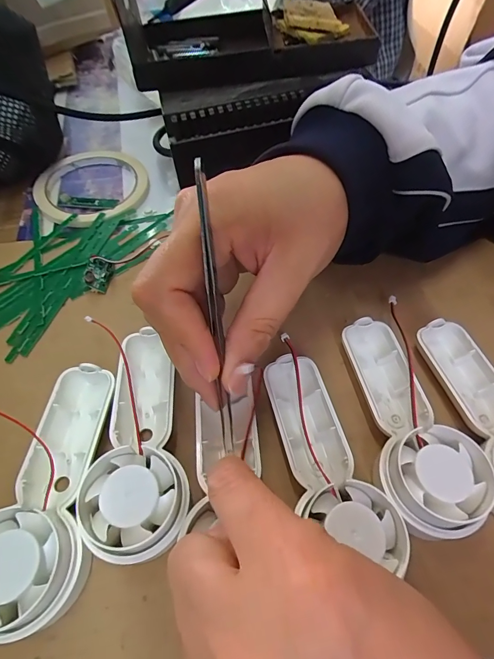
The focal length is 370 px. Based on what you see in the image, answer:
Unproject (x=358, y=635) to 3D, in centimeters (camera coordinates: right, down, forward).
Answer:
(2.6, 7.1, 8.5)

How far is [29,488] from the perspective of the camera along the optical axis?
16.9cm

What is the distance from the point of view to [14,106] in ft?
0.921

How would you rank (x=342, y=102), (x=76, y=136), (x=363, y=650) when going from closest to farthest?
(x=363, y=650) < (x=342, y=102) < (x=76, y=136)

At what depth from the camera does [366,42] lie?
0.232 m

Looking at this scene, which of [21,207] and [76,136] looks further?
[76,136]

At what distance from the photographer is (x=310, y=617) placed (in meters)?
0.086

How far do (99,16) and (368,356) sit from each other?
0.498m

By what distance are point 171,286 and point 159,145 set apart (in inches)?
9.35

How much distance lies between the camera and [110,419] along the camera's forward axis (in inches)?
7.20

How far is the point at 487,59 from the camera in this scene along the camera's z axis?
23.7cm

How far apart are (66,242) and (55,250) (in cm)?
1.0

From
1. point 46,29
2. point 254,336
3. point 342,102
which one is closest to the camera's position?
point 254,336

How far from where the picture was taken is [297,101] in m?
0.237

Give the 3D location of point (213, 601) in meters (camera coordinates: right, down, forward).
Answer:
(-0.009, 0.073, 0.099)

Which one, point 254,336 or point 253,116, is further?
point 253,116

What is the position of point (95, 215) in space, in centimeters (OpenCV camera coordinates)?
(-11.9, -8.9, 28.9)

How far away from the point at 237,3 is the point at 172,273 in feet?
0.797

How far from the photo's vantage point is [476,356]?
20.7 centimetres

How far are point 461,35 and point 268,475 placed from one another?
1.872 meters

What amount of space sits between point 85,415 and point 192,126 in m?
0.187

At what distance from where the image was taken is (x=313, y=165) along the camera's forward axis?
160 mm

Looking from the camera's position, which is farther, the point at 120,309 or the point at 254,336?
the point at 120,309
